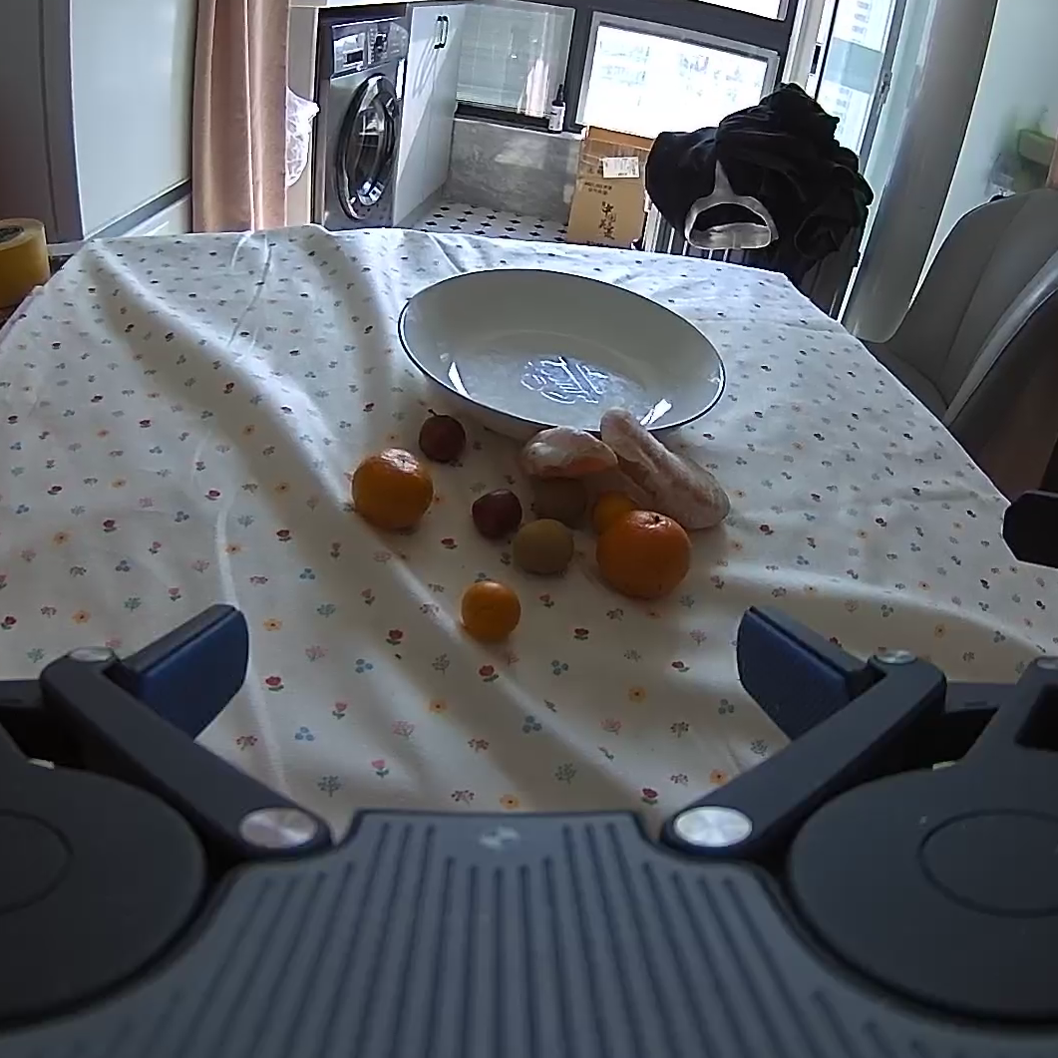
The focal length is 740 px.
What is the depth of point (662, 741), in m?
0.280
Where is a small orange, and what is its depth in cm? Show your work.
Position in the image: (491, 610)
Endpoints: (490, 580), (490, 644)
Apparent span = 644 - 580 = 64 px
True span: about 2.8 cm
Depth = focal length * true span / apparent span = 740 * 2.8 / 64 = 32.4 cm
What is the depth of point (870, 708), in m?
0.076
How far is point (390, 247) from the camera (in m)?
0.647
